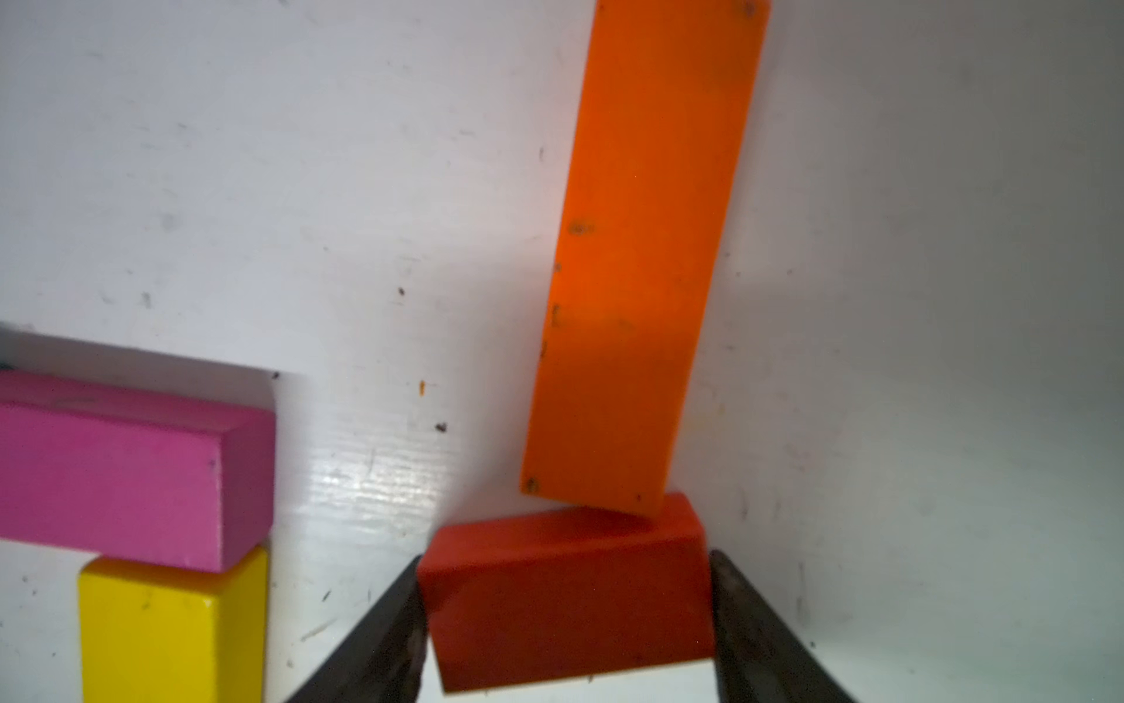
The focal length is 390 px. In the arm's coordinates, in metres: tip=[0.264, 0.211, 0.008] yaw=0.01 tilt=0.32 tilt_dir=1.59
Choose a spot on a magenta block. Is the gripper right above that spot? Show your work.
Magenta block: pixel (122, 475)
Spot straight below the gripper: (562, 574)
Error right in the image: about -0.086 m
Error up in the image: about 0.029 m
Image right, in the arm's axes = (cos(yaw), sin(yaw)) = (cos(0.01), sin(0.01)) = (1.000, 0.010)
Image up, in the arm's axes = (-sin(yaw), cos(yaw)) = (-0.010, 1.000)
Move = error right * image right + error up * image up = -0.086 * (1.000, 0.010) + 0.029 * (-0.010, 1.000) = (-0.086, 0.028) m
Goal = tip + move = (0.264, 0.211) + (-0.086, 0.028) = (0.178, 0.239) m
Distance to move = sqrt((-0.086)^2 + 0.028^2) = 0.090 m
Lined up (within 0.02 m)? 0.090 >= 0.02, so no
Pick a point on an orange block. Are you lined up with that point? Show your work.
Orange block: pixel (644, 261)
Spot straight below the gripper: (562, 574)
Error right in the image: about 0.014 m
Error up in the image: about 0.068 m
Image right, in the arm's axes = (cos(yaw), sin(yaw)) = (cos(0.01), sin(0.01)) = (1.000, 0.010)
Image up, in the arm's axes = (-sin(yaw), cos(yaw)) = (-0.010, 1.000)
Move = error right * image right + error up * image up = 0.014 * (1.000, 0.010) + 0.068 * (-0.010, 1.000) = (0.013, 0.068) m
Goal = tip + move = (0.264, 0.211) + (0.013, 0.068) = (0.277, 0.279) m
Distance to move = sqrt(0.013^2 + 0.068^2) = 0.069 m
Lined up (within 0.02 m)? 0.069 >= 0.02, so no
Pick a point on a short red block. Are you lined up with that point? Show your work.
Short red block: pixel (565, 596)
Spot straight below the gripper: (562, 574)
Error right in the image: about 0.000 m
Error up in the image: about 0.008 m (measured parallel to the ground, though from here the point appears below the landing spot)
Image right, in the arm's axes = (cos(yaw), sin(yaw)) = (cos(0.01), sin(0.01)) = (1.000, 0.010)
Image up, in the arm's axes = (-sin(yaw), cos(yaw)) = (-0.010, 1.000)
Move = error right * image right + error up * image up = 0.000 * (1.000, 0.010) + 0.008 * (-0.010, 1.000) = (0.000, 0.008) m
Goal = tip + move = (0.264, 0.211) + (0.000, 0.008) = (0.264, 0.219) m
Distance to move = sqrt(0.000^2 + 0.008^2) = 0.008 m
Lined up (within 0.02 m)? 0.008 < 0.02, so yes
